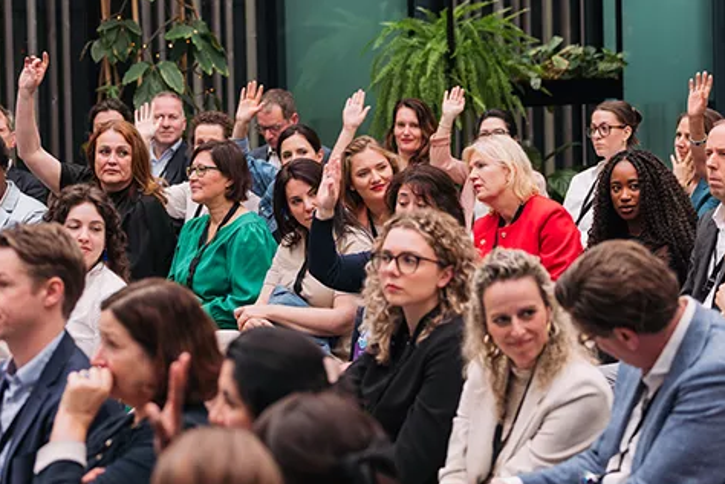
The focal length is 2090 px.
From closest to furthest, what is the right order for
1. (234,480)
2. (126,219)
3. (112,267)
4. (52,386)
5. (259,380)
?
(234,480) → (259,380) → (52,386) → (112,267) → (126,219)

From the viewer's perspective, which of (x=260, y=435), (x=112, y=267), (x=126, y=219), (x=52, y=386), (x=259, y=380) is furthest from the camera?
(x=126, y=219)

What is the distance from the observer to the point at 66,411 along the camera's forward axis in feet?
13.6

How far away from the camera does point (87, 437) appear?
167 inches

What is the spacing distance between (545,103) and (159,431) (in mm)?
8221

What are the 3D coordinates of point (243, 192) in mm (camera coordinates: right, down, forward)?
(-431, -181, 7606)

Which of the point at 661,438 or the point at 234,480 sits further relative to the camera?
the point at 661,438

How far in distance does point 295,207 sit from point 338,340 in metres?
0.55

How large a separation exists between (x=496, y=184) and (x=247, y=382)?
3.50 m

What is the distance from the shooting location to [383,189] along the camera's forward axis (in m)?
7.27

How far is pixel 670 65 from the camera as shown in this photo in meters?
13.2

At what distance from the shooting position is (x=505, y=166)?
23.1ft

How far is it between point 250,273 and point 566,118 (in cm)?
559

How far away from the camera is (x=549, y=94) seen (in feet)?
39.2

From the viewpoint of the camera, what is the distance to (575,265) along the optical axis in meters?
4.31

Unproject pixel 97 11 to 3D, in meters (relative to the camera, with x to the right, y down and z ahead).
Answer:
(-1.50, -1.30, 11.80)

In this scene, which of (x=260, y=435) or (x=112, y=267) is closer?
(x=260, y=435)

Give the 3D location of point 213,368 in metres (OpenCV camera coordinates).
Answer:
(-0.29, 0.25, 4.15)

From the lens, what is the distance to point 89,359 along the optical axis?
501 cm

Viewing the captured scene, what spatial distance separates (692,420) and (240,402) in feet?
3.40

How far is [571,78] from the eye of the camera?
39.5 feet

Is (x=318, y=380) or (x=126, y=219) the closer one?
(x=318, y=380)

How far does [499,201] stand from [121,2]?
16.1ft
